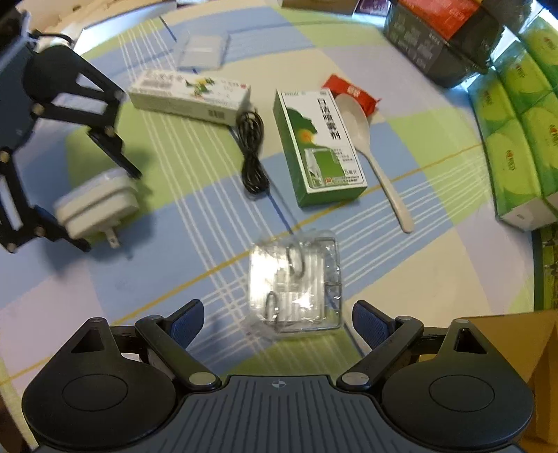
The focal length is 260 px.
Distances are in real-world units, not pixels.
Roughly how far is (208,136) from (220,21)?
0.754 feet

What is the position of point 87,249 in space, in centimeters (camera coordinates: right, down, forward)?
(-16.2, 0.7, 18.0)

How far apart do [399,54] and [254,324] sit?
1.467ft

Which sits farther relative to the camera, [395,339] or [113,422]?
[395,339]

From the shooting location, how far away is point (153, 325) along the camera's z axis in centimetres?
8.2

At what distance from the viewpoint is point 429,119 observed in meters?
0.283

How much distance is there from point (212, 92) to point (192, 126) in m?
0.040

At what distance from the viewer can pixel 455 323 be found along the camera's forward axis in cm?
7.7

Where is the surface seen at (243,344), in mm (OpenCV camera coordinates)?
(-27, 79, 190)

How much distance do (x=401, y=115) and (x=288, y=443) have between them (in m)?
0.340

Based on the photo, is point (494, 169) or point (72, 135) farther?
point (494, 169)

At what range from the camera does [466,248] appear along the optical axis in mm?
243

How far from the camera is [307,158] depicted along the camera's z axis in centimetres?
20.2

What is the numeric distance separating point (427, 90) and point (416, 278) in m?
0.291

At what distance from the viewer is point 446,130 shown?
285 mm

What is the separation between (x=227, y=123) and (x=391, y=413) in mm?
249

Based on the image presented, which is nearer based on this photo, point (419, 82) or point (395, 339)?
point (395, 339)

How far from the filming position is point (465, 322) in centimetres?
7.7

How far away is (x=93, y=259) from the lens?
0.601 feet

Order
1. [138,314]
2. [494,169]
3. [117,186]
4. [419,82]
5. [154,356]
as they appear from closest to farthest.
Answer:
[154,356], [117,186], [138,314], [494,169], [419,82]

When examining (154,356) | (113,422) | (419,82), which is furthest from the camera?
(419,82)

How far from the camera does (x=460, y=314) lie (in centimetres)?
22.3

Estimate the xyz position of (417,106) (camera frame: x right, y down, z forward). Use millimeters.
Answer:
(190, -184, 286)
